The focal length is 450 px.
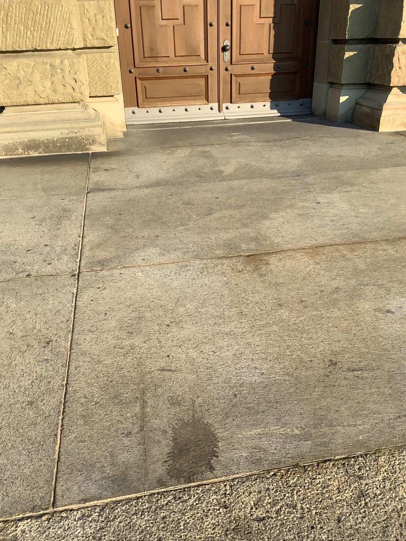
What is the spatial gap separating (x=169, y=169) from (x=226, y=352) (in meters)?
2.64

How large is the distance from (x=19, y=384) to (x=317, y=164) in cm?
348

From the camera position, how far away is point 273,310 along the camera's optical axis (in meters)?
2.04

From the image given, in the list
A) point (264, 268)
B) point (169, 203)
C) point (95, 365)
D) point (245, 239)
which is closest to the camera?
point (95, 365)

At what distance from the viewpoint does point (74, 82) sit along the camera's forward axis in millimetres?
4652

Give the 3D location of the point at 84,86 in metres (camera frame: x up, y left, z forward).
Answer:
(1.85, 1.22, 4.67)

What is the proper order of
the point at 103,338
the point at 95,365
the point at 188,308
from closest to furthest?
the point at 95,365, the point at 103,338, the point at 188,308

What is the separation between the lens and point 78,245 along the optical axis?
2.71 metres

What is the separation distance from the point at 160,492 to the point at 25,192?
2999 millimetres

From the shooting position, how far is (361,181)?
3715 millimetres

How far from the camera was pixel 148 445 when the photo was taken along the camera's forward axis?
1.38 meters

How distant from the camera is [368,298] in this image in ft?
6.88

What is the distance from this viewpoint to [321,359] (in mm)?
1727

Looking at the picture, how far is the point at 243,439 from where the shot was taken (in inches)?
54.8

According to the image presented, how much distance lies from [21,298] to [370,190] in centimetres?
266

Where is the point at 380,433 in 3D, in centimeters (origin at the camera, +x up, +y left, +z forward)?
(-53, -56, 140)

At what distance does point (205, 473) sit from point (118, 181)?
2.89 meters

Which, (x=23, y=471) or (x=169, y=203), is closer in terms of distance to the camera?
(x=23, y=471)

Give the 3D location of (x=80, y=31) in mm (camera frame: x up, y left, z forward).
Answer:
(2324, 1214, 4477)

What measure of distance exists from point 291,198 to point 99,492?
8.50 ft

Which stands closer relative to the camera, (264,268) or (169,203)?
(264,268)

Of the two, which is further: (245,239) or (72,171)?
(72,171)

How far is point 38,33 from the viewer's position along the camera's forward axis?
4.39 m
